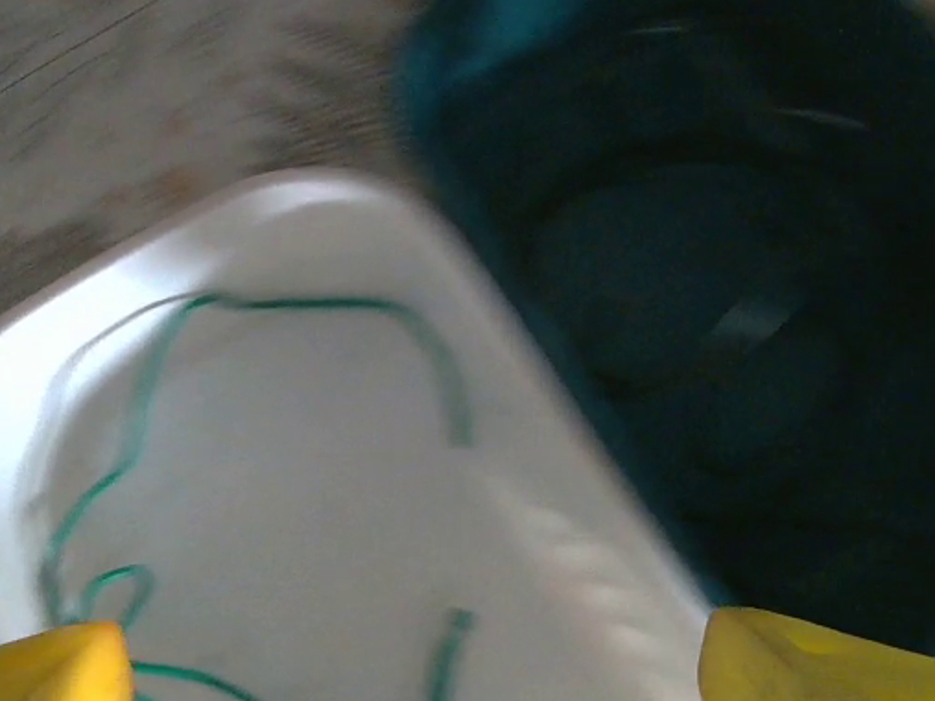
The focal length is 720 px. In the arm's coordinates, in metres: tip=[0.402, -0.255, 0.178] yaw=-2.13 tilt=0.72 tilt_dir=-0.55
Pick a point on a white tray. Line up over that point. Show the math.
White tray: pixel (310, 522)
Going straight down, the gripper lands at: (414, 613)
Gap right in the image ≈ -0.036 m
Gap up in the image ≈ 0.031 m
Image right, in the arm's axes = (cos(yaw), sin(yaw)) = (cos(-2.13), sin(-2.13)) = (-0.531, -0.848)
Image up, in the arm's axes = (-sin(yaw), cos(yaw)) = (0.848, -0.531)
Move = gap right × image right + gap up × image up = -0.036 × (-0.531, -0.848) + 0.031 × (0.848, -0.531) = (0.045, 0.014) m
New position = tip + move = (0.402, -0.255) + (0.045, 0.014) = (0.447, -0.241) m
Length of the move = √(0.045² + 0.014²) = 0.047 m
Lined up before the move (within 0.02 m)? 0.047 ≥ 0.02, so no
